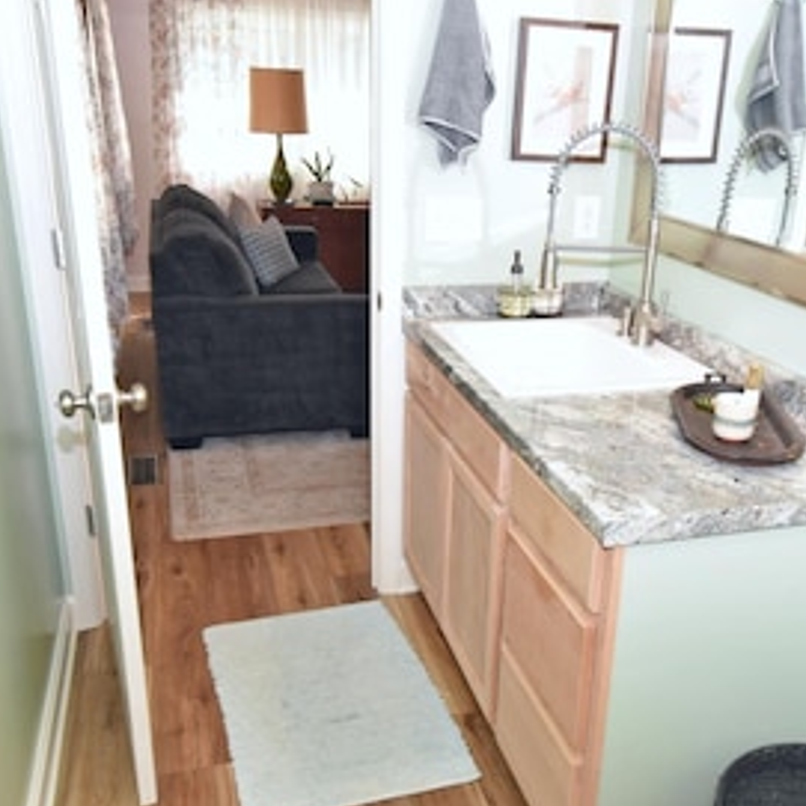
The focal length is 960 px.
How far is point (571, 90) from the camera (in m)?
2.424
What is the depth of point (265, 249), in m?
4.451
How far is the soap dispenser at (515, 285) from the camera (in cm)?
250.4
